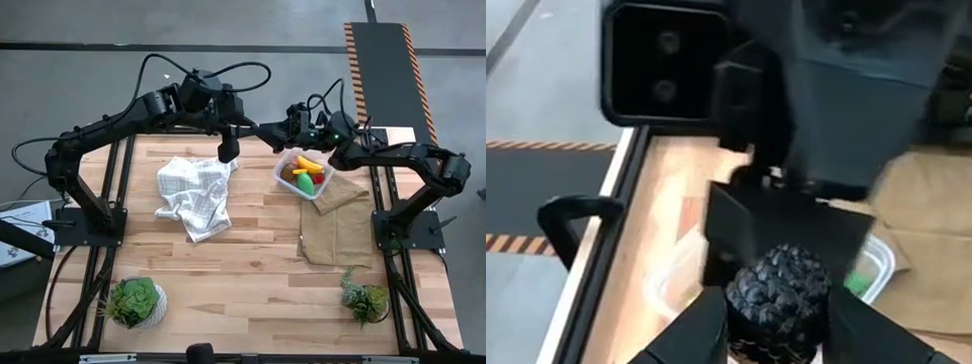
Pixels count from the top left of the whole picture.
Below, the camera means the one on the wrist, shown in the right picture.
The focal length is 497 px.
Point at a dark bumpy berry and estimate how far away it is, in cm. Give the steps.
Pixel: (777, 303)
Edge pixels: (749, 361), (808, 251)
Apparent size = √((808 − 749)² + (361 − 251)²) = 125 px
Real size ≈ 2.7 cm
Distance from the camera = focal length × real size ÷ apparent size = 497 × 2.7 ÷ 125 = 10.7 cm
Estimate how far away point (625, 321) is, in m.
0.489
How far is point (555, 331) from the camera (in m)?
0.480
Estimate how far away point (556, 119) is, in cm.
207.1
